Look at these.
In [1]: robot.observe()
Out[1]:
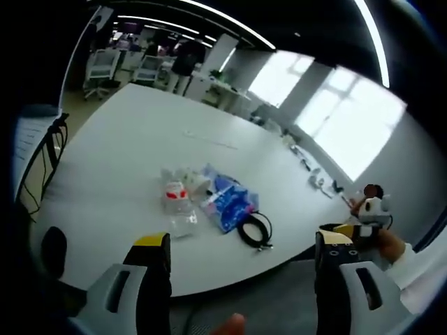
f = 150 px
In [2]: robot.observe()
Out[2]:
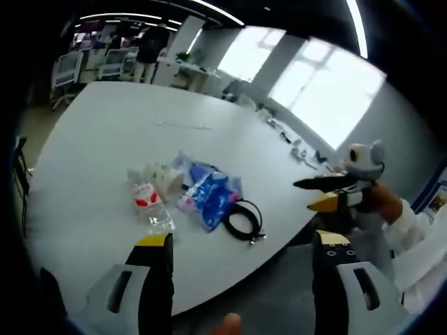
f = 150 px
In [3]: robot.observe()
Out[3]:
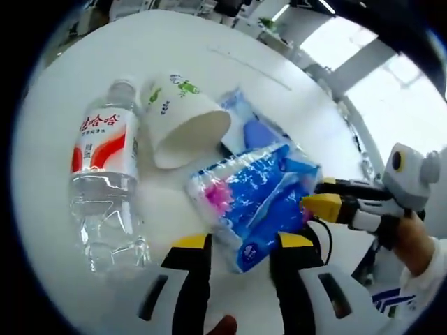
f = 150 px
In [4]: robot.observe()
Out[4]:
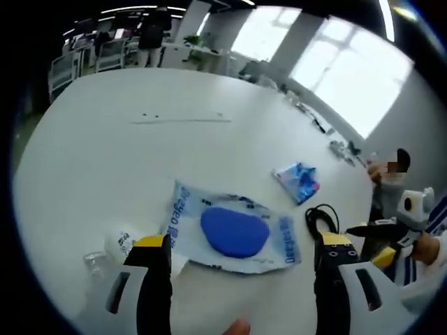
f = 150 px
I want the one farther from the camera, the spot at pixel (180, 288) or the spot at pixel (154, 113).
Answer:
spot at pixel (154, 113)
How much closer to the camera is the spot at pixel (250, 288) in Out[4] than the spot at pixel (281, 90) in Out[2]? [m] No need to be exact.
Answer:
2.36
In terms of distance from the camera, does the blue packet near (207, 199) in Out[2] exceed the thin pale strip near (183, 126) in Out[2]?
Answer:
no
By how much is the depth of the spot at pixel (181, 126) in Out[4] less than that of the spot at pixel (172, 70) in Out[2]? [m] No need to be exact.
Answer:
1.94
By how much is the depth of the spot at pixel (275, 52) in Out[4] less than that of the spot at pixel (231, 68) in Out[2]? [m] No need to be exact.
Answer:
1.09
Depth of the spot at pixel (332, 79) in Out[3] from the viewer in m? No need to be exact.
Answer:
1.80
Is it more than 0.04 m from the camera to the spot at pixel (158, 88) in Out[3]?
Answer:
yes
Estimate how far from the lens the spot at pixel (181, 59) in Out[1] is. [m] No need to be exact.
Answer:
1.82
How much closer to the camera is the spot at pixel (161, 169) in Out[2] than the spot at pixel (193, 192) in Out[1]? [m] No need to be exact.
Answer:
0.05
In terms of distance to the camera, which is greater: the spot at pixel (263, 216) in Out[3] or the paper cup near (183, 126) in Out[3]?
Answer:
spot at pixel (263, 216) in Out[3]
